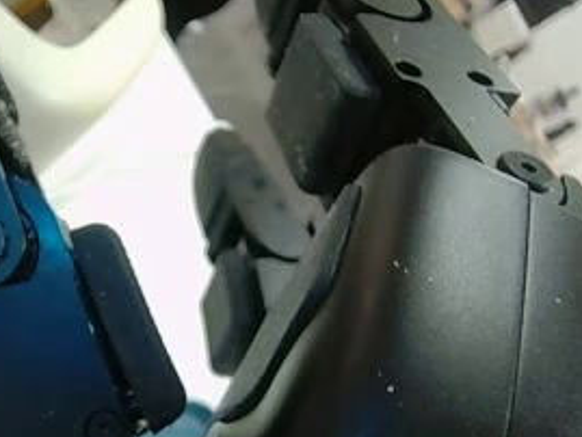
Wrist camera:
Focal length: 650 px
(1) What's the distance from my viewpoint to the surface at (72, 362), in centimetres? Tell me briefly.
Solution: Around 6.6 cm.
(2) Is the surface at (50, 61) further back in the scene than the surface at (74, 295)?
Solution: Yes
(3) Does the surface at (576, 46) fall at a range of less than 800 cm from the camera?
Solution: Yes
(4) Range to the surface at (107, 407), in centimetres? Tell me briefly.
Solution: 6.5 cm or so.
(5) please estimate depth for the surface at (29, 217)
(in centimetres) Answer in a sentence.
Solution: It's 6.9 cm away.
(6) What distance separates the surface at (5, 371) from the camera, in centimetres? Answer in a sentence.
Solution: The camera is 6.4 cm from the surface at (5, 371).
(7) How far is the surface at (72, 362) away from the surface at (29, 217), in centimetres? Tell me briefly.
Solution: ~1.7 cm
